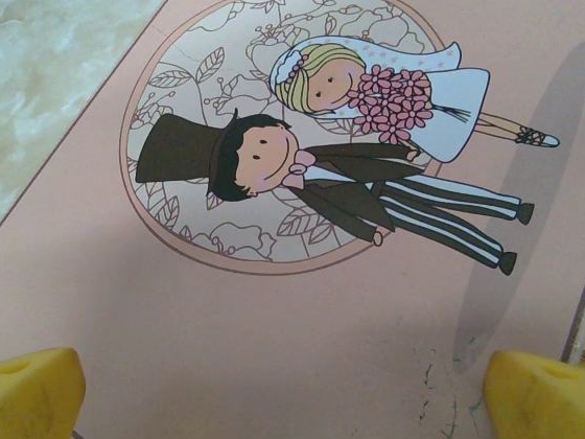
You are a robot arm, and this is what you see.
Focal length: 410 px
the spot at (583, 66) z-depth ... 223 millimeters
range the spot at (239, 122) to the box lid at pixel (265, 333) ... 129 millimeters
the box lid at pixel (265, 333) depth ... 201 millimeters
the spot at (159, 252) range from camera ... 231 millimeters
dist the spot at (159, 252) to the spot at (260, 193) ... 67 millimeters
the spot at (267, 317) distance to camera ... 204 millimeters
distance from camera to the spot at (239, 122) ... 254 millimeters
